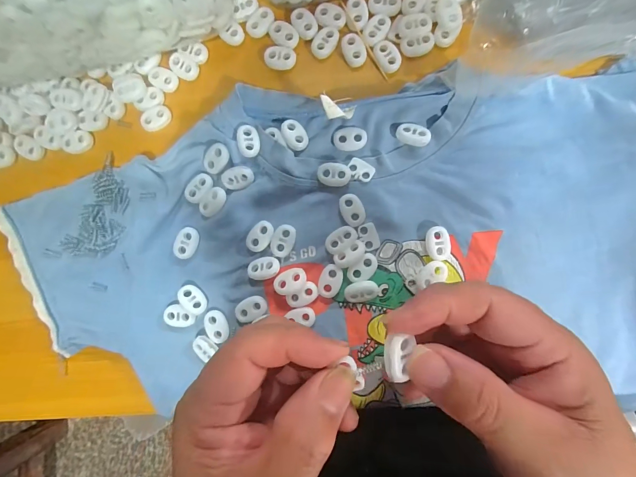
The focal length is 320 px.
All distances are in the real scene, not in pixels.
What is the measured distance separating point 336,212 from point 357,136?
0.173 ft

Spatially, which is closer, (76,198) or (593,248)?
(593,248)

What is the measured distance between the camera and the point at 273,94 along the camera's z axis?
227mm

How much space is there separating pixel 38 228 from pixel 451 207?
0.291m

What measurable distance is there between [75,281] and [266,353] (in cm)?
18.9

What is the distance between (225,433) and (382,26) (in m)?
0.251

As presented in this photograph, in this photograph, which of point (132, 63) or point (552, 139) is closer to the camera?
point (552, 139)

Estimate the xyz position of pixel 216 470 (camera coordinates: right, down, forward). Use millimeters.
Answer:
(-39, 89, 123)

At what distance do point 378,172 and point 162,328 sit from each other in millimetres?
186

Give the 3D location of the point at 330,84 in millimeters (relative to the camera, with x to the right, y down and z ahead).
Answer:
(9, -109, 229)

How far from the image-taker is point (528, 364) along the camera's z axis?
0.410 ft

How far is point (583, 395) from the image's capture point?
11.8 cm

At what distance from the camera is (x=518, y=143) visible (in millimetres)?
211

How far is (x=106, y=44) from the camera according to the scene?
205 mm

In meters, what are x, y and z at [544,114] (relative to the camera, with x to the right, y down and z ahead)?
(0.147, -0.080, 0.210)

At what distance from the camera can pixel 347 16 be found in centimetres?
22.1

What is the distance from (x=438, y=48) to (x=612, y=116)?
115mm

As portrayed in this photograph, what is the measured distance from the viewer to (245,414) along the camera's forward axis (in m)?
0.136

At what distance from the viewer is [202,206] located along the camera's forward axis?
222mm

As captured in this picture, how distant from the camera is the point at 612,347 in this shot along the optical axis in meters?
0.204
